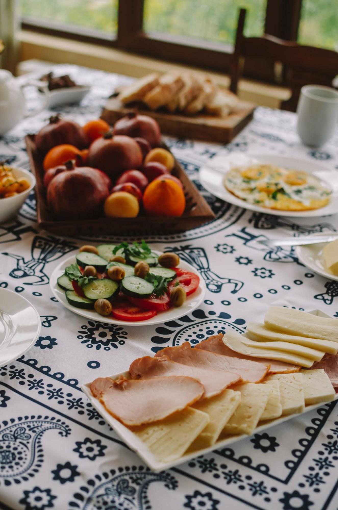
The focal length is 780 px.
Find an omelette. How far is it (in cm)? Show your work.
Location: (277, 187)
Edges: (224, 178), (329, 195)
Span in pixels = √((329 − 224)² + (195 − 178)²) = 106 px
Physical span ≈ 17.9 cm
Depth = focal length × physical span ÷ span in pixels = 780 × 17.9 ÷ 106 = 131.7 cm
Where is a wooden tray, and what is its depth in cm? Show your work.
Location: (118, 225)
Edges: (37, 200), (212, 218)
Span in pixels = √((212 − 37)² + (218 − 200)²) = 176 px
Physical span ≈ 26.1 cm
Depth = focal length × physical span ÷ span in pixels = 780 × 26.1 ÷ 176 = 115.7 cm
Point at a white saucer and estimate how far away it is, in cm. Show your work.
Location: (151, 321)
Edges: (51, 291), (198, 305)
Span in pixels = √((198 − 51)² + (305 − 291)²) = 148 px
Physical span ≈ 18.3 cm
Depth = focal length × physical span ÷ span in pixels = 780 × 18.3 ÷ 148 = 96.4 cm
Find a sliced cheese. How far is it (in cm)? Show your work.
Location: (262, 352)
Edges: (223, 339), (312, 364)
Span in pixels = √((312 − 223)² + (364 − 339)²) = 92 px
Physical span ≈ 10.6 cm
Depth = focal length × physical span ÷ span in pixels = 780 × 10.6 ÷ 92 = 89.9 cm
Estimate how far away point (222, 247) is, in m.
1.165
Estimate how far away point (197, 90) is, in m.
1.622
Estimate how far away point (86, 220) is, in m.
1.137
